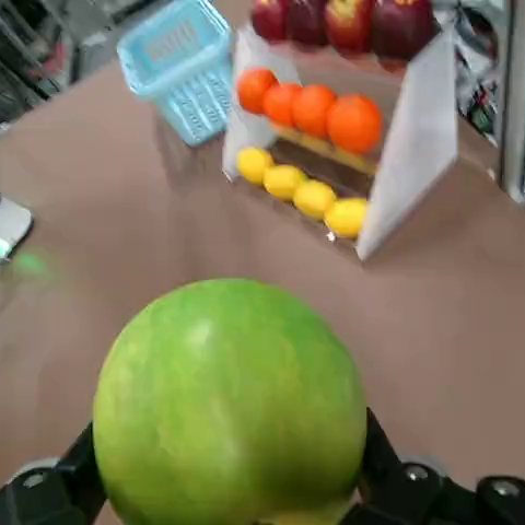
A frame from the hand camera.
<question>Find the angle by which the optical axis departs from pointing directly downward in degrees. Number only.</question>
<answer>41</answer>
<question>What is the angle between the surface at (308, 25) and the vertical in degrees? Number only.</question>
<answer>19</answer>
